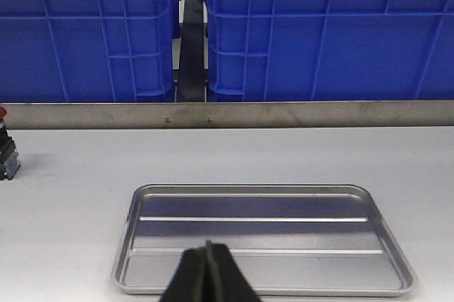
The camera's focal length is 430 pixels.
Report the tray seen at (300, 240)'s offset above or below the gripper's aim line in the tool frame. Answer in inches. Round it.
For the arm to point straight at the tray seen at (300, 240), its up/down shift in gripper coordinates is 5 in down.
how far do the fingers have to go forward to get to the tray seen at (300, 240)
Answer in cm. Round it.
Depth-wise, along the approach, the tray seen at (300, 240) lies in front of the fingers by 24 cm.
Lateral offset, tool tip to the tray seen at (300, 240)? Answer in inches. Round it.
Relative to the jaws, the side-to-side position of the tray seen at (300, 240) is 3 in right.
